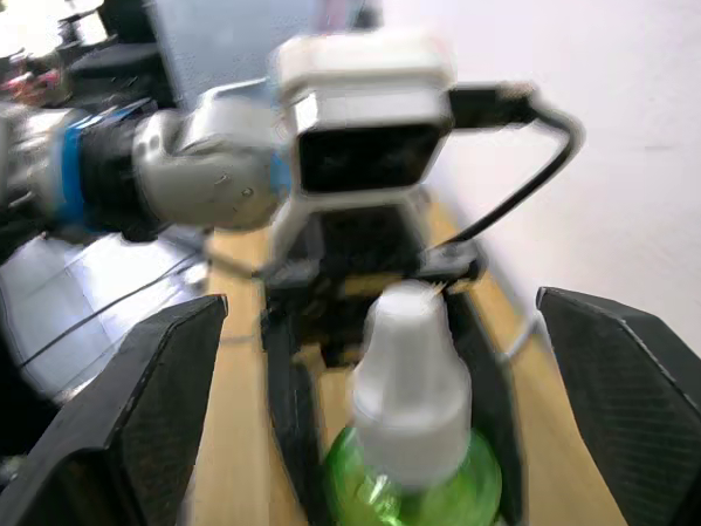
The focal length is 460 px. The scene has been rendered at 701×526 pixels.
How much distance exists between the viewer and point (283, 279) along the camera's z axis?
15.7 centimetres

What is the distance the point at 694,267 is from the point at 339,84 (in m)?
0.21

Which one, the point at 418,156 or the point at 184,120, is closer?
the point at 418,156

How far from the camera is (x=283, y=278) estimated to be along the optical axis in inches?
6.18

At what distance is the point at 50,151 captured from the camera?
22.2cm

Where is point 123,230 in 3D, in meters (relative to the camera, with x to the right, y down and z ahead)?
(-0.122, -0.018, 0.242)

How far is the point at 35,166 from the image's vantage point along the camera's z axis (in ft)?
0.73

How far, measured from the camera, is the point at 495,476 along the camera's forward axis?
0.12m

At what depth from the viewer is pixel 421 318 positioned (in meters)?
0.09

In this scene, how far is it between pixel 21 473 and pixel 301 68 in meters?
0.10

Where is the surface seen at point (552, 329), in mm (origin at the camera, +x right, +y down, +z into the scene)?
(43, 14, 99)

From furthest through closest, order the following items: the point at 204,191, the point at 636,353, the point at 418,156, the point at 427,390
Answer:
the point at 204,191 > the point at 418,156 > the point at 427,390 > the point at 636,353

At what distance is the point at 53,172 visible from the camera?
8.76 inches

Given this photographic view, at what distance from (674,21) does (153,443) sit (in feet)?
0.88

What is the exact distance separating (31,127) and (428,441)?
249 millimetres

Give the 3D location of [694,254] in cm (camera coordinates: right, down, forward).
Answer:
(16.8, -0.4, 22.2)

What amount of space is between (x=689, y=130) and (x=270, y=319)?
0.687 feet

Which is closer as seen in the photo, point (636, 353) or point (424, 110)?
point (636, 353)

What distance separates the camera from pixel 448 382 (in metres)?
0.10

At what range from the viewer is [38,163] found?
8.79 inches

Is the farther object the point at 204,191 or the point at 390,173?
the point at 204,191

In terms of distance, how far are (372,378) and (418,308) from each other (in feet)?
0.06

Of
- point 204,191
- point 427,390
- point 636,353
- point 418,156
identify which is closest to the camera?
point 636,353
